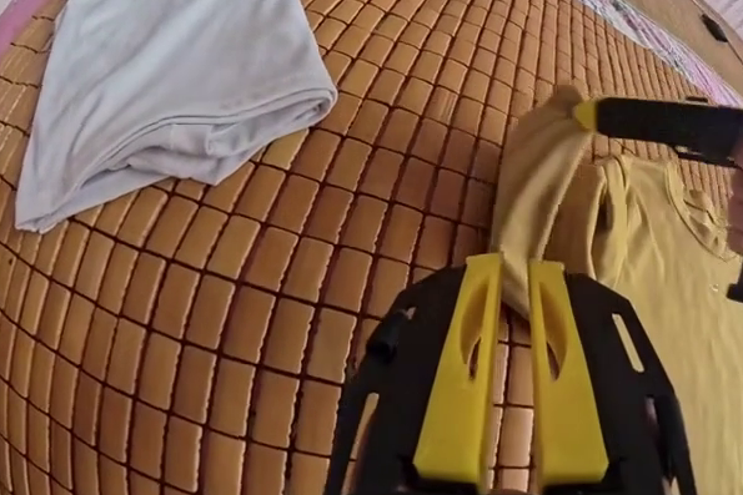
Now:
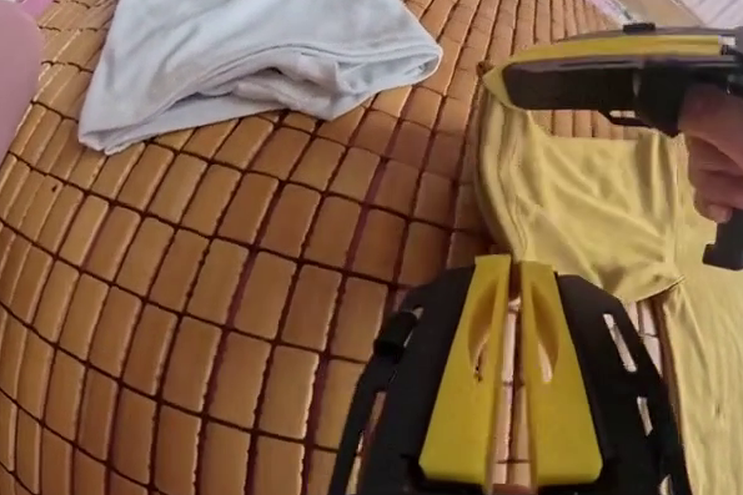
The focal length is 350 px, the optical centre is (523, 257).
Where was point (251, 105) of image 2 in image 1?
[148, 176]
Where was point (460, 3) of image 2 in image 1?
[393, 11]
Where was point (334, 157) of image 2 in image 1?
[213, 230]
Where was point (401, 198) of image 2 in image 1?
[273, 274]
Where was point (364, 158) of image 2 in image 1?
[241, 229]
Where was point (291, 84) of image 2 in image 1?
[172, 156]
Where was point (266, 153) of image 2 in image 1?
[157, 230]
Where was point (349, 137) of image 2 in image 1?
[230, 205]
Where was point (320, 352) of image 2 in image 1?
[200, 427]
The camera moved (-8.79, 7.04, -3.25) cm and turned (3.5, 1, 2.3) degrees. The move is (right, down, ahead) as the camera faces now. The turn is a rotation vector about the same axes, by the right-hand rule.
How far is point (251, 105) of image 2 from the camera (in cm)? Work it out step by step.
In image 1: (148, 176)
Lens distortion: too large to triangulate
Estimated depth ≈ 19.0 cm
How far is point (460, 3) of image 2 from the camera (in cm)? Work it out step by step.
In image 1: (393, 11)
Lens distortion: too large to triangulate
Estimated depth ≈ 38.4 cm
